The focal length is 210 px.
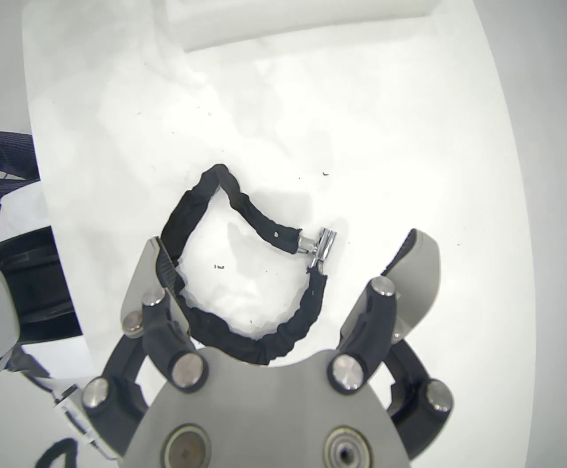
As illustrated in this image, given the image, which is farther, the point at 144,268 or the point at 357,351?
the point at 144,268

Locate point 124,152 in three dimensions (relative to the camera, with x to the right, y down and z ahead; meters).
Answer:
(-0.177, -0.088, 0.255)

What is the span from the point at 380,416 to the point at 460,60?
36.5 cm

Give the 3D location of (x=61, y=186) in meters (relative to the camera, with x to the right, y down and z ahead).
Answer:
(-0.264, -0.048, 0.260)

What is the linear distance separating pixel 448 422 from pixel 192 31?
1.904ft

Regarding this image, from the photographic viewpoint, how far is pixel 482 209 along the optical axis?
240mm

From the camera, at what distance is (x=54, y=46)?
25.1 cm

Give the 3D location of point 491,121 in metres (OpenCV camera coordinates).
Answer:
(0.266, -0.124, 0.231)

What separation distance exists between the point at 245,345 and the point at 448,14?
0.468m

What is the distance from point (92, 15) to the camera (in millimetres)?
247

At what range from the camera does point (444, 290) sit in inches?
9.79

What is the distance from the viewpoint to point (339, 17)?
0.740ft

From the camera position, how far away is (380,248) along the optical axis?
0.819ft

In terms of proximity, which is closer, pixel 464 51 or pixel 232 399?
pixel 232 399

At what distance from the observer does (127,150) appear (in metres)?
0.255

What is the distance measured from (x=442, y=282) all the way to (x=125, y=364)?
315 mm

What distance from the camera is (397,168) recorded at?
243mm

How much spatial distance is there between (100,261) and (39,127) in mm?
192

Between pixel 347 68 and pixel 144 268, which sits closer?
pixel 144 268

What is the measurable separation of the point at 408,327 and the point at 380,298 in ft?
0.050

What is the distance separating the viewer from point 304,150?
9.72 inches

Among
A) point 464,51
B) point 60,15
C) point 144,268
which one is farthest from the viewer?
point 60,15

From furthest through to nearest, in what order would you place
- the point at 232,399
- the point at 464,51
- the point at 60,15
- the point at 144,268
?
1. the point at 60,15
2. the point at 464,51
3. the point at 144,268
4. the point at 232,399
